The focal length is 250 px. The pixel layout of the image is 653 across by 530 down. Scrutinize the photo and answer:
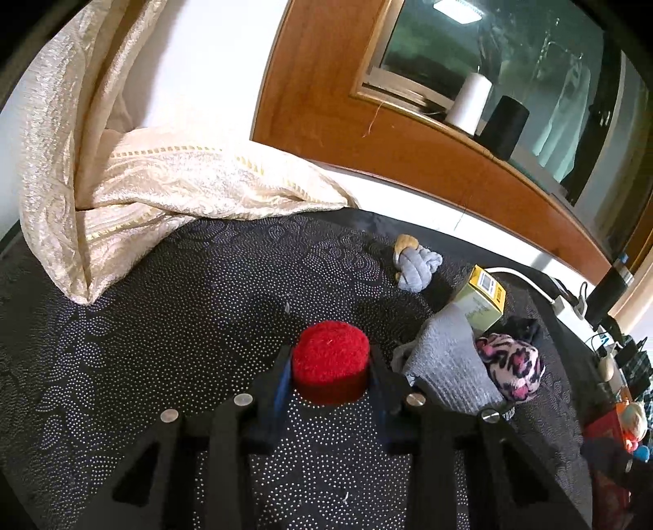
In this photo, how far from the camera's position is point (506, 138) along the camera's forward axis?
263 millimetres

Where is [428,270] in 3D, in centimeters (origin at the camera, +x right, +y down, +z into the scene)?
(9.2, -1.5, 22.3)

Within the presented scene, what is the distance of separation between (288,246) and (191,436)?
0.197 m

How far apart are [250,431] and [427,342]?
0.115 meters

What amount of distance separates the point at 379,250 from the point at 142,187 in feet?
0.836

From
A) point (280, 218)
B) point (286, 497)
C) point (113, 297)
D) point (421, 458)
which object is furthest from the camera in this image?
point (280, 218)

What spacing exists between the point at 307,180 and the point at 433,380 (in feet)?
0.854

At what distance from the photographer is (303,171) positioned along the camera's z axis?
285mm

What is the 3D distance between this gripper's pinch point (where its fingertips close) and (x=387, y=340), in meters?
0.077

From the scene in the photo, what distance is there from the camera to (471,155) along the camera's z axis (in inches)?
11.52

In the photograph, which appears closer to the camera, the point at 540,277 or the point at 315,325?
the point at 315,325

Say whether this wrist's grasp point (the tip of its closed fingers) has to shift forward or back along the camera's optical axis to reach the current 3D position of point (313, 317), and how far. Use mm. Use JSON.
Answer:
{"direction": "forward", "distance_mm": 58}

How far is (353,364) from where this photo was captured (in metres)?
0.102

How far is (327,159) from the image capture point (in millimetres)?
301

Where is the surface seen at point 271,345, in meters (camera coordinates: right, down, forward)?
(-0.039, 0.039, 0.162)

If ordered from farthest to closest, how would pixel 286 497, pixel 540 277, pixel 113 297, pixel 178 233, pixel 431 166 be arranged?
pixel 540 277 → pixel 431 166 → pixel 178 233 → pixel 113 297 → pixel 286 497

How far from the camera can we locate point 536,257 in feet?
1.481

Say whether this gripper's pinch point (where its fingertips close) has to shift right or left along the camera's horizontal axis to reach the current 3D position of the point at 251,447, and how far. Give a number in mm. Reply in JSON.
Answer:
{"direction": "left", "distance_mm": 24}

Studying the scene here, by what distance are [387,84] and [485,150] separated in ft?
0.613

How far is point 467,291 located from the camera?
19.6cm

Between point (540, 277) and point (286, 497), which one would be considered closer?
point (286, 497)

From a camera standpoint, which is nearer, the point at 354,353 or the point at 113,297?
the point at 354,353

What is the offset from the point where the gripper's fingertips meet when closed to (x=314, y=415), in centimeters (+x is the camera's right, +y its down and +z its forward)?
(-0.9, 4.2, 0.5)

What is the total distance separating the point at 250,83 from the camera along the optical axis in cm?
22.2

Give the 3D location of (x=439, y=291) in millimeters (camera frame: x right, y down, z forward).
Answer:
(119, 5, 257)

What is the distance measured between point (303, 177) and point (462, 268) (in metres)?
0.242

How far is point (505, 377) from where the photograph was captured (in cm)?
13.1
